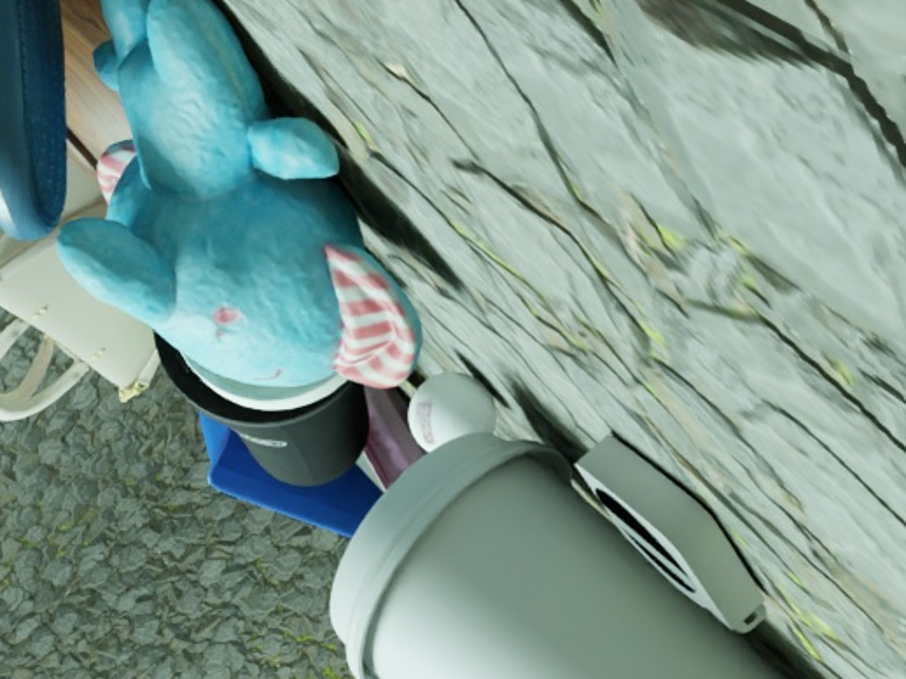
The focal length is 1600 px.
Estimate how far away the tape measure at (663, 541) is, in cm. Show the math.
Edges: (592, 448), (763, 620)
Actual size ~ 8.3 cm
Apparent size = sqrt((763 - 592)**2 + (620 - 448)**2) = 243 px
Distance = focal length * actual size / apparent size = 1600 * 8.3 / 243 = 54.7 cm
